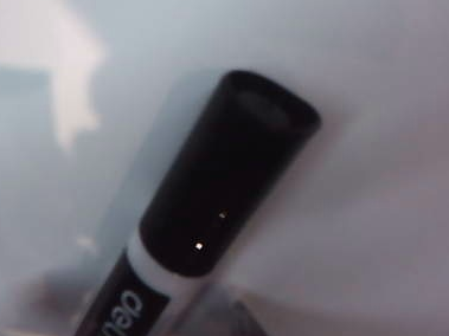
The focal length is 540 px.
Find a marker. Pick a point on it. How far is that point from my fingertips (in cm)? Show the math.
Where the fingertips would meet: pixel (109, 302), depth ≈ 9.6 cm
Marker: pixel (254, 127), depth ≈ 7.5 cm
Forward = object depth − fingertip depth = 7.5 − 9.6 = -2.1 cm
Right of the fingertips ≈ 2.2 cm
Down from the fingertips ≈ -3.2 cm
Distance = √(forward² + right² + down²) = √((-2.1)² + 2.2² + (-3.2)²) = 4.4 cm
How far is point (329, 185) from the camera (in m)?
0.090
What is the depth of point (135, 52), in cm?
8.7
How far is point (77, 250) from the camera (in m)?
0.107
